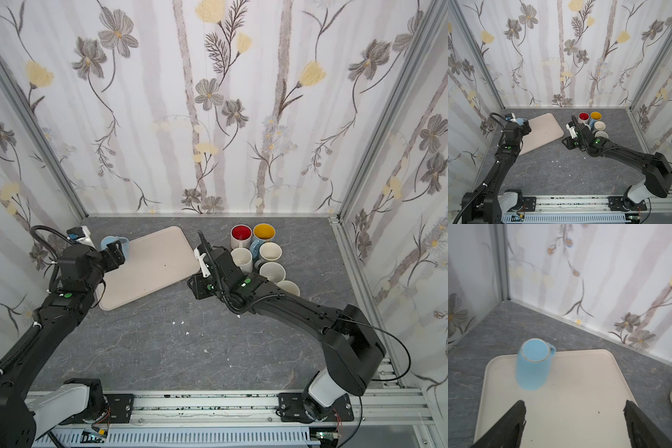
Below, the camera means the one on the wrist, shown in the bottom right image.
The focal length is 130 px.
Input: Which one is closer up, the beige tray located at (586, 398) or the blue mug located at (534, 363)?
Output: The blue mug.
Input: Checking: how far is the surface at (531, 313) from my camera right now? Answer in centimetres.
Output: 49 centimetres.
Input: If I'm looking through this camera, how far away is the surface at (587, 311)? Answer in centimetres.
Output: 50 centimetres.
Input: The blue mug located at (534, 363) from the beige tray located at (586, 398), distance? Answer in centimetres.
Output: 18 centimetres.
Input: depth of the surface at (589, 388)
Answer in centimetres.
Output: 35 centimetres.
